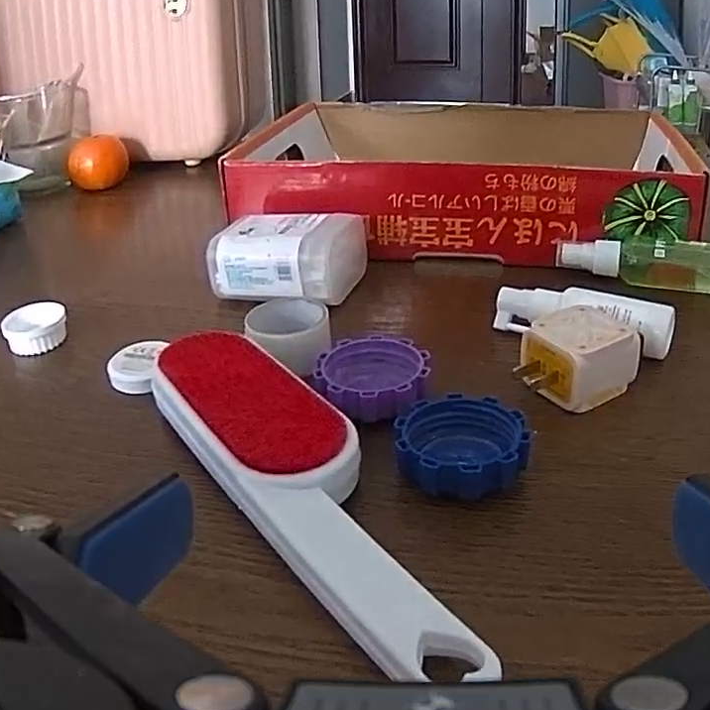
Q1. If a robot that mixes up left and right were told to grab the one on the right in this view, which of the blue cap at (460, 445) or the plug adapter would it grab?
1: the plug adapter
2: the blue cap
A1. 2

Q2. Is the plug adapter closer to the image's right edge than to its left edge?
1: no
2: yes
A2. 2

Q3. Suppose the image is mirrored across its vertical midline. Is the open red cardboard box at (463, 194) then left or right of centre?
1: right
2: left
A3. 2

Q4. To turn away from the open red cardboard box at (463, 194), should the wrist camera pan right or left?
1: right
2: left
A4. 2

